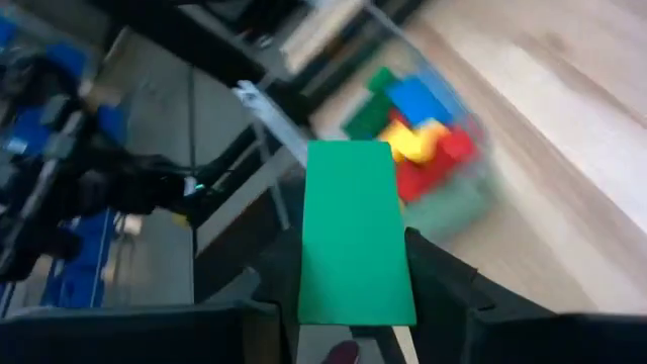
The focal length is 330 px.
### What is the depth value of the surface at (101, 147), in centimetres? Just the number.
36.3

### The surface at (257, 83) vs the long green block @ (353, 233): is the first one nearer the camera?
no

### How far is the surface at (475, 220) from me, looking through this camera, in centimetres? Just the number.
25.9

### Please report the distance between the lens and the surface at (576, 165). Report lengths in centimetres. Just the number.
22.6

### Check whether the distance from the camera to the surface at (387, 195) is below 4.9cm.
no

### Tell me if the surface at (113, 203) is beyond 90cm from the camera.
no

